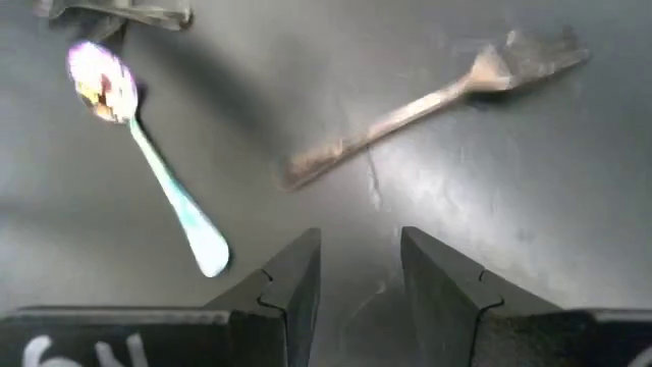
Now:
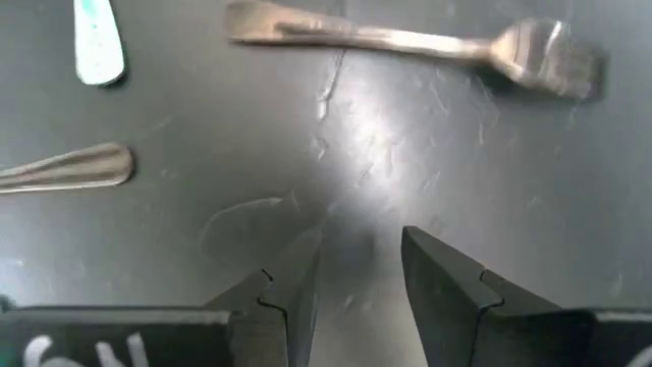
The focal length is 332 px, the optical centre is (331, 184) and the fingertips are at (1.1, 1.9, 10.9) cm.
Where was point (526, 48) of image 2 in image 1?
[501, 60]
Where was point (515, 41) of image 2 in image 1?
[488, 61]
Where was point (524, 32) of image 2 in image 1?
[489, 52]
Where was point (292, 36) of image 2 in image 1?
[327, 164]
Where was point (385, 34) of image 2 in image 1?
[387, 119]
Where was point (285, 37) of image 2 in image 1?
[322, 167]
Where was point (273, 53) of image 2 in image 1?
[321, 181]
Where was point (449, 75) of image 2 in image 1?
[455, 115]
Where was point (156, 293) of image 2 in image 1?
out of view
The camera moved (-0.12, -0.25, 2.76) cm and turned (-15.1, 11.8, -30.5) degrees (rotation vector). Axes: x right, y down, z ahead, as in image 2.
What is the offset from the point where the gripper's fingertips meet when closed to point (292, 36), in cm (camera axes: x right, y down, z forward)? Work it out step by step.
Same point in image 1: (327, 164)
Lens distortion: small, but there's too little parallax to triangulate reliably
Depth by eye ≈ 15.1 cm
Right of the camera = (x - centre x) · depth / focal length = (292 - 331) · 15.1 / 332 = -1.8 cm
Down from the camera = (y - centre y) · depth / focal length = (36 - 184) · 15.1 / 332 = -6.7 cm
From the fingertips = (right, down, depth) - fingertips = (-1.8, -6.7, 15.1) - (1.1, 1.9, 10.9) = (-2.9, -8.6, 4.2) cm
Between the fingers? no
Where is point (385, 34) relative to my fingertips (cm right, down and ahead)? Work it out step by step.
Same point in image 1: (387, 119)
Lens distortion: small, but there's too little parallax to triangulate reliably
Depth by eye ≈ 15.3 cm
Right of the camera = (x - centre x) · depth / focal length = (385 - 331) · 15.3 / 332 = 2.5 cm
Down from the camera = (y - centre y) · depth / focal length = (34 - 184) · 15.3 / 332 = -6.9 cm
From the fingertips = (right, down, depth) - fingertips = (2.5, -6.9, 15.3) - (1.1, 1.9, 10.9) = (1.4, -8.8, 4.4) cm
Between the fingers? no
